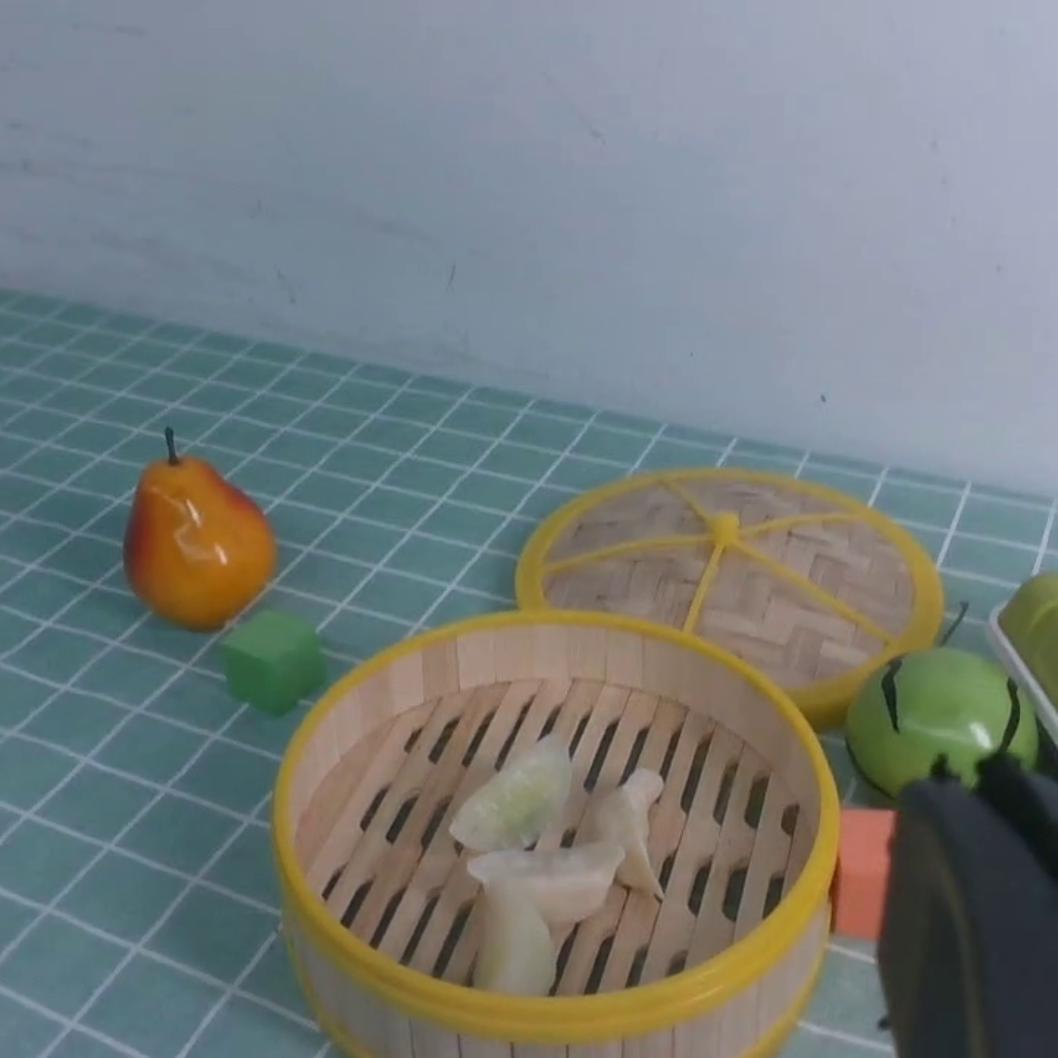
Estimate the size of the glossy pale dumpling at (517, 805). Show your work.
Real size ≈ 5.6 cm
Edge pixels: (472, 848), (570, 757)
Size in the image = √((570 - 472)² + (848 - 757)²) = 134 px
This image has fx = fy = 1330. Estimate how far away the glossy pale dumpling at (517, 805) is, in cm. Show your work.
Distance from the camera = focal length × real size / size in the image = 1330 × 5.6 / 134 = 55.6 cm
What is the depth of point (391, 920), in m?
0.528
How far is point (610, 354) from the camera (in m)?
0.887
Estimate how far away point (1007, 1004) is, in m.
0.082
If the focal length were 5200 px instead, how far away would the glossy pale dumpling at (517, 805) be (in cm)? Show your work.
Distance from the camera = focal length × real size / size in the image = 5200 × 5.6 / 134 = 217.3 cm
